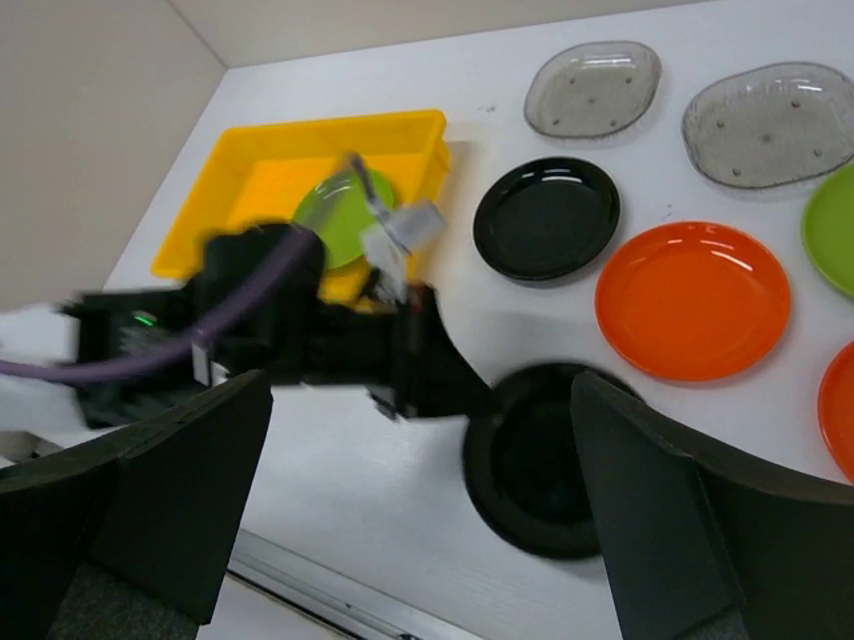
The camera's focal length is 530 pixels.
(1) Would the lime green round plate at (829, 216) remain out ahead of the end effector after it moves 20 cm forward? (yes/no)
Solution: yes
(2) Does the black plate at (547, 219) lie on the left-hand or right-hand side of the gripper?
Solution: right
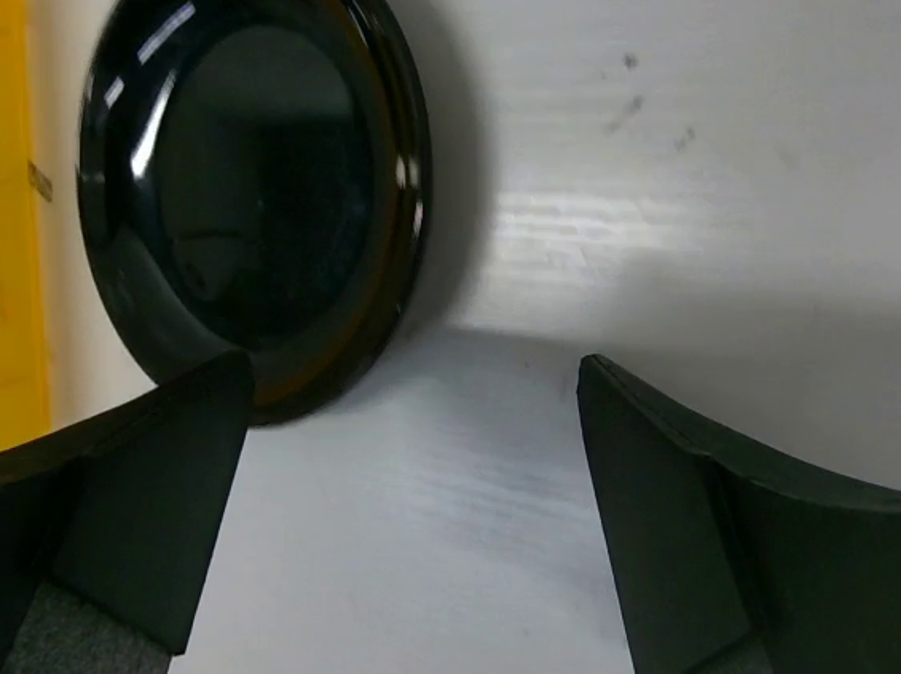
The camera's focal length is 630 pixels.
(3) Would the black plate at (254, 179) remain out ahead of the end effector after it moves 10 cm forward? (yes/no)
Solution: no
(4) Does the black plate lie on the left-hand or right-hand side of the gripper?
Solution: left
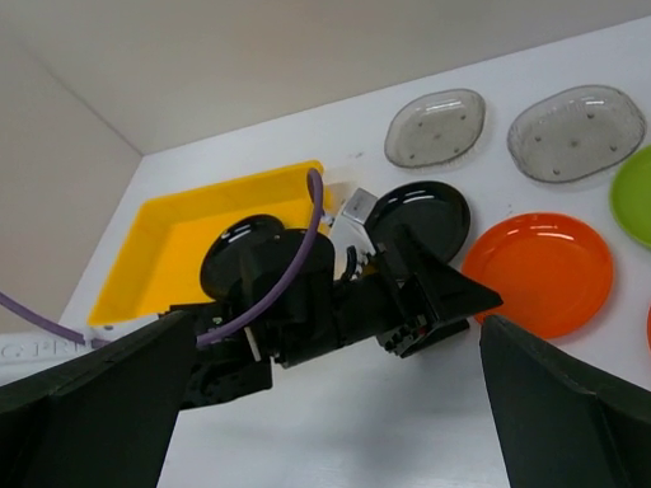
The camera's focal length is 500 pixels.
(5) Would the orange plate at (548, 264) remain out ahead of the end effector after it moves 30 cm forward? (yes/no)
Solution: no
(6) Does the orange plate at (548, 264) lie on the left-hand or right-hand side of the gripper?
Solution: right
